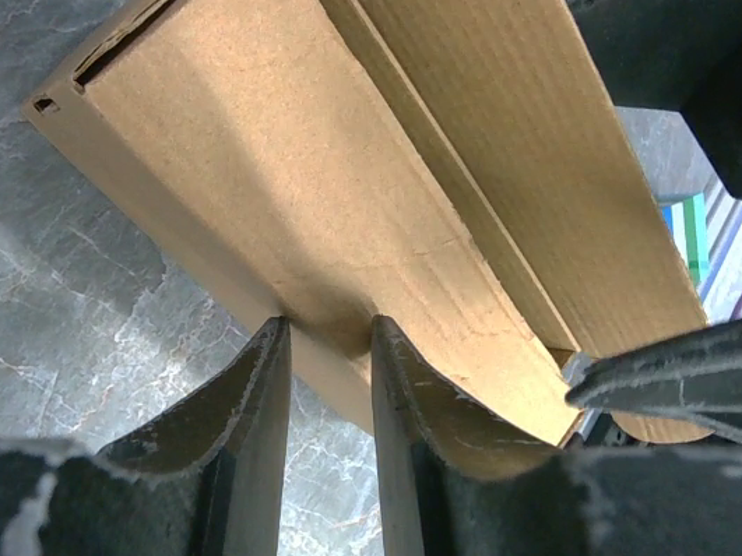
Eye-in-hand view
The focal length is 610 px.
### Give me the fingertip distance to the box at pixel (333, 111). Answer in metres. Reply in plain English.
roughly 0.053 metres

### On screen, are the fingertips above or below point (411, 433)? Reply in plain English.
The fingertips appear above point (411, 433) in the photo.

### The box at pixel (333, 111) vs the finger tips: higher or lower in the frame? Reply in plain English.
The box at pixel (333, 111) is higher in the frame.

